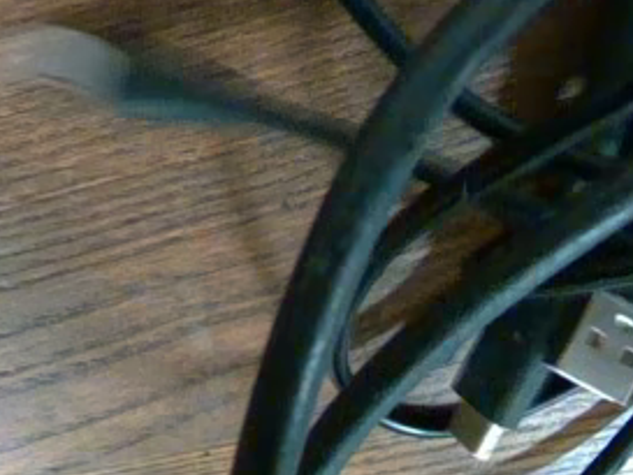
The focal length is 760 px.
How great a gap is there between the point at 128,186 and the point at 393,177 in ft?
0.16

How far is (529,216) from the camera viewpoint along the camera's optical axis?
0.11 meters

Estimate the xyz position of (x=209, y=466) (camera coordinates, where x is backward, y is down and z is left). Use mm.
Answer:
(-125, 39, 18)

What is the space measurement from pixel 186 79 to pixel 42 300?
0.04 metres

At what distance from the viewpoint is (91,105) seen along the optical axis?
10.1cm

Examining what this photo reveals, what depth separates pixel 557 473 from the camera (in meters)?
0.14

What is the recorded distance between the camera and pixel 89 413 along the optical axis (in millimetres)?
118

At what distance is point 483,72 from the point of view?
109 millimetres

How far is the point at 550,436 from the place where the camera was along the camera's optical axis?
13.4 centimetres

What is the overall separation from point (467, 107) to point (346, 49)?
19mm

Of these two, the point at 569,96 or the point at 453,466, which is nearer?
the point at 569,96

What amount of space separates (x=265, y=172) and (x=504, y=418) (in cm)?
5.4

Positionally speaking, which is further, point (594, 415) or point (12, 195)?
point (594, 415)

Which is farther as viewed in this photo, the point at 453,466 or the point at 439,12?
the point at 453,466

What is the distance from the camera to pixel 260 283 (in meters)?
0.12

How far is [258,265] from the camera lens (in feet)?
0.37

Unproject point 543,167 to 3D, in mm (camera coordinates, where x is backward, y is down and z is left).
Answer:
(-108, -9, -31)

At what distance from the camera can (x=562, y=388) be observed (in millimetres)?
126

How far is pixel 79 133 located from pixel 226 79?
0.02 m

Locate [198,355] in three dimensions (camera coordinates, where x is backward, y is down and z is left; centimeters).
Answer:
(-11.7, 1.9, 1.9)

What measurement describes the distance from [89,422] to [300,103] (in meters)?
0.06
